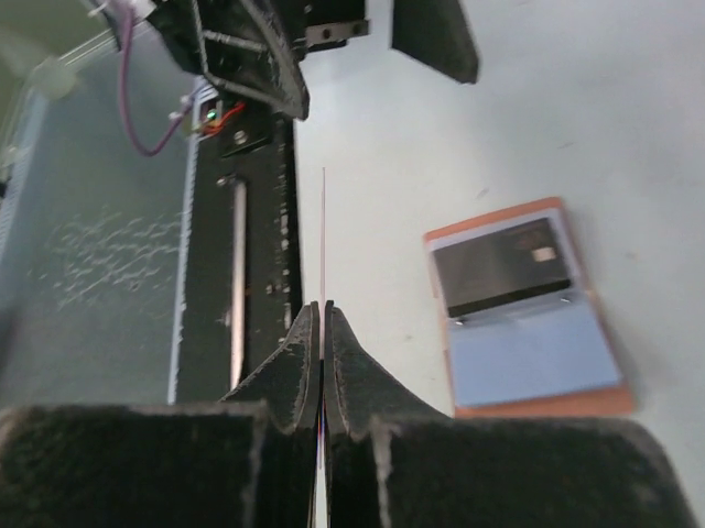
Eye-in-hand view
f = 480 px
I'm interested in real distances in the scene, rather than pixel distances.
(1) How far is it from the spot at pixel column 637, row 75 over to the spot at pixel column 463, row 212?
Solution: About 0.173 metres
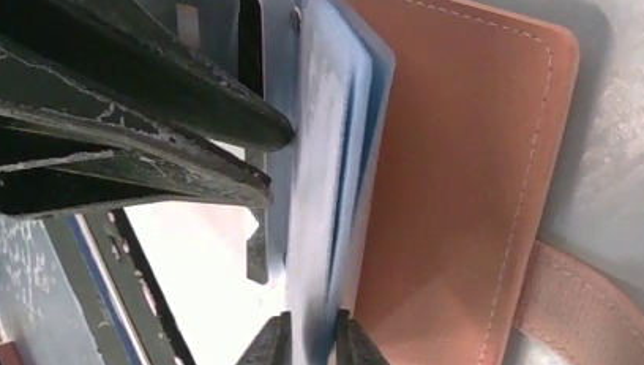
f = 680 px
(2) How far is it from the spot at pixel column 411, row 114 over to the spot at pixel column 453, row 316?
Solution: About 0.046 metres
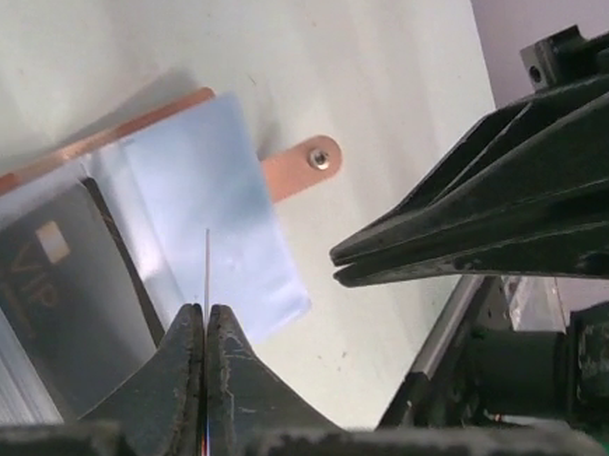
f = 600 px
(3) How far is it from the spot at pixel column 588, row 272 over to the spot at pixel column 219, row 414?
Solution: About 0.127 metres
